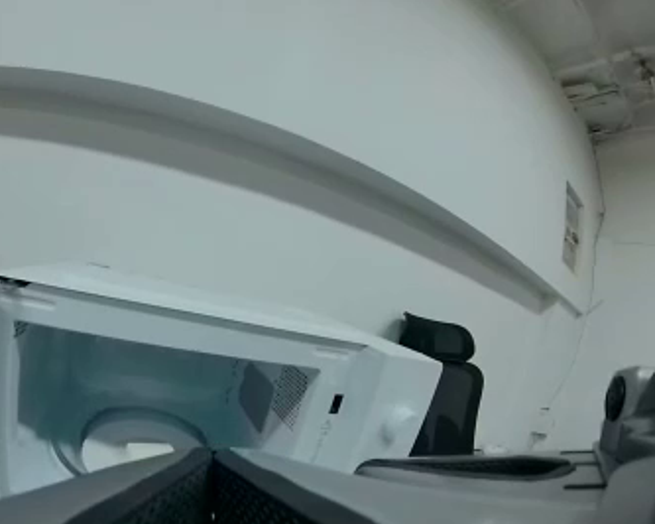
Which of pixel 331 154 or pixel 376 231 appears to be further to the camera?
pixel 376 231

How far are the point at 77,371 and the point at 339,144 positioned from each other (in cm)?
92.3

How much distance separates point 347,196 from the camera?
3.750ft

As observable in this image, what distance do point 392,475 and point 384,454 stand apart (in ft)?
0.629

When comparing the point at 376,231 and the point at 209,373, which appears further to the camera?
the point at 376,231

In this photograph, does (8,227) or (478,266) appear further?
(478,266)

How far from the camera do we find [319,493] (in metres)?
0.070

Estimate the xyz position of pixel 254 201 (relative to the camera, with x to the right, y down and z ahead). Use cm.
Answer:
(-22.5, -19.8, 94.7)

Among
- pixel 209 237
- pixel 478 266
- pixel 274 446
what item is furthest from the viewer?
pixel 478 266

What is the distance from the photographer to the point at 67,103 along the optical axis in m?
0.618

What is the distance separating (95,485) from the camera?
0.049 meters

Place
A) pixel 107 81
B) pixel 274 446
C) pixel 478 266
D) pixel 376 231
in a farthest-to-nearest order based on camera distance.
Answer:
pixel 478 266 → pixel 376 231 → pixel 107 81 → pixel 274 446

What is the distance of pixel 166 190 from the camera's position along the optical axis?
79.1 cm

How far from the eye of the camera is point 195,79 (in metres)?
0.707

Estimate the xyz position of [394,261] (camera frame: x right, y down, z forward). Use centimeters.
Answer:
(27.1, -0.6, 127.4)

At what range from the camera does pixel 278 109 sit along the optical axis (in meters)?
0.837

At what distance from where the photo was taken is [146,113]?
2.454 feet

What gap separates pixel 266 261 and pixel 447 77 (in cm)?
112.3

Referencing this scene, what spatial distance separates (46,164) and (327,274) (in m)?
0.989

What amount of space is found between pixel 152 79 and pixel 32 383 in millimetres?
778

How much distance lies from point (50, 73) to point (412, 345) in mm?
1485

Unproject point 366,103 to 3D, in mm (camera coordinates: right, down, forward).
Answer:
(155, -529, 1013)

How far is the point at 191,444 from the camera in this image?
32.7 centimetres
